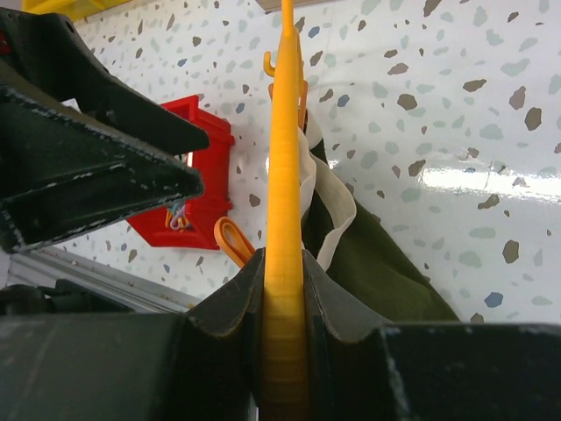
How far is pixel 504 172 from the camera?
1.023 ft

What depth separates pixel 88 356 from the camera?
0.032 meters

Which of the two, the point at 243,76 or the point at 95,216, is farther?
the point at 243,76

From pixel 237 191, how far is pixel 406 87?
238 mm

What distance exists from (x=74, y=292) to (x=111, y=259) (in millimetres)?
97

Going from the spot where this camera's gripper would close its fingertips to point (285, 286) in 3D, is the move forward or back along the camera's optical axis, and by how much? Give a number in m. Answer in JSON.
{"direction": "back", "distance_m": 0.051}

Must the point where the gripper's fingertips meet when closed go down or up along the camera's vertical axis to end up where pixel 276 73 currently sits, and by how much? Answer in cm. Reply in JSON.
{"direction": "up", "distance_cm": 8.4}

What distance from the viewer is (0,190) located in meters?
0.136

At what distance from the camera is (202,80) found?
0.501 meters

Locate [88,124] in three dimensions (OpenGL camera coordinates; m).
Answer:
(-0.084, 0.038, -0.143)

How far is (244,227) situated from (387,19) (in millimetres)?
293

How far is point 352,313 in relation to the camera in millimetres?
79

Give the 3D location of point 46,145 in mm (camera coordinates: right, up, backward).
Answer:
(-101, 29, -142)

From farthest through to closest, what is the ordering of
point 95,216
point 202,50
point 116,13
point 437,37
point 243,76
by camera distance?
point 116,13 → point 202,50 → point 243,76 → point 437,37 → point 95,216

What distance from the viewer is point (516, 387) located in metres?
0.030

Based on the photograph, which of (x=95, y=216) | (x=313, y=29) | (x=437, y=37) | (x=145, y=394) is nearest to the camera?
(x=145, y=394)

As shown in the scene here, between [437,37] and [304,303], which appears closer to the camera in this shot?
[304,303]

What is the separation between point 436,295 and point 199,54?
0.454m

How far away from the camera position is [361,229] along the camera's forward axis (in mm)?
362

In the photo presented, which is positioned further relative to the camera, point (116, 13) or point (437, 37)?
point (116, 13)

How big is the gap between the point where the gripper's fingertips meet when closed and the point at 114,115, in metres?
0.167

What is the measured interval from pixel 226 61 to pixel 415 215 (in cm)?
33.2

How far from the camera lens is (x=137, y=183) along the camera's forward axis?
0.160m

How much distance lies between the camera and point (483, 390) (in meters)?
0.030

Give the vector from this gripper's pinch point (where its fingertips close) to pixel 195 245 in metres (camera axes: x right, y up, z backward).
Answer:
(-0.115, -0.020, -0.291)

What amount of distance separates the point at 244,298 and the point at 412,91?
336 millimetres

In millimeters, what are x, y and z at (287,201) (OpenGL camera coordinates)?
(0, 5, -111)
